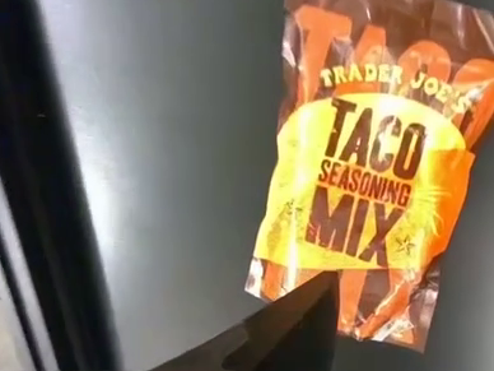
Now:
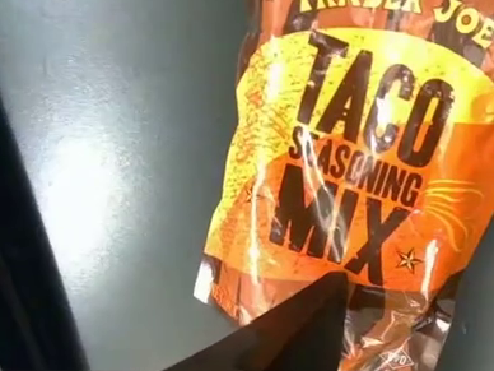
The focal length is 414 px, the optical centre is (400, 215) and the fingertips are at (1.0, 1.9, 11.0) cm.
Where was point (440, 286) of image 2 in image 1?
[428, 263]
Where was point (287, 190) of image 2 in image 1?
[317, 203]
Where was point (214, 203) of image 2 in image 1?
[260, 217]
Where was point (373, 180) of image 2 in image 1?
[378, 190]
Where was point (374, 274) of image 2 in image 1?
[381, 259]
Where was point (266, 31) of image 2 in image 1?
[301, 99]
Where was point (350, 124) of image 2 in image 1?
[360, 155]
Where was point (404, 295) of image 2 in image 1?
[403, 271]
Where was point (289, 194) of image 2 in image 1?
[319, 206]
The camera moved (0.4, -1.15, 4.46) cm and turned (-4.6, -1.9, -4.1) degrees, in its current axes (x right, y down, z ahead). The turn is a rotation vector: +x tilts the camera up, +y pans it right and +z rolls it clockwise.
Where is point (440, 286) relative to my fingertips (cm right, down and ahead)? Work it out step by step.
Same point in image 1: (428, 263)
Lens distortion: small
Corrected for the turn = (428, 263) rotated by (4.6, 1.9, 4.1) degrees = (439, 232)
Shift in y = 232 - 286 = -54 px
Pixels from centre = 232 - 215 = 17 px
Depth = (focal length × move down - pixels from centre × move ahead) / shift = (414 × (-1.15) - 17 × 4.46) / (-54) = (-476.1 - 75.82) / (-54) = -551.92 / (-54) = 10.2 cm
Right of the camera = (x - centre x) × depth / focal length = (440 - 400) × 10.2 / 414 = 1.0 cm
Down from the camera = (y - centre y) × depth / focal length = (286 - 215) × 10.2 / 414 = 1.7 cm
Offset = (right, down, depth) - fingertips = (1.0, 1.7, 10.2) - (1.0, 1.9, 11.0) = (0.0, -0.2, -0.8) cm
Between the fingers? yes
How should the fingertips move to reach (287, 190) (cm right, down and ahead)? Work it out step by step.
Same point in image 1: (317, 203)
Lens distortion: small
Corrected for the turn = (317, 203) rotated by (4.6, 1.9, 4.1) degrees = (333, 164)
Shift in x = 333 - 287 = 46 px
Pixels from centre = 333 - 400 = -67 px
Depth = (focal length × move right - pixels from centre × move ahead) / shift = (414 × 0.4 - (-67) × 4.46) / 46 = (165.6 - (-298.82)) / 46 = 464.42 / 46 = 10.1 cm
Right of the camera = (x - centre x) × depth / focal length = (287 - 400) × 10.1 / 414 = -2.8 cm
Down from the camera = (y - centre y) × depth / focal length = (190 - 215) × 10.1 / 414 = -0.6 cm
Offset = (right, down, depth) - fingertips = (-2.8, -0.6, 10.1) - (1.0, 1.9, 11.0) = (-3.8, -2.5, -0.9) cm
Between the fingers? no
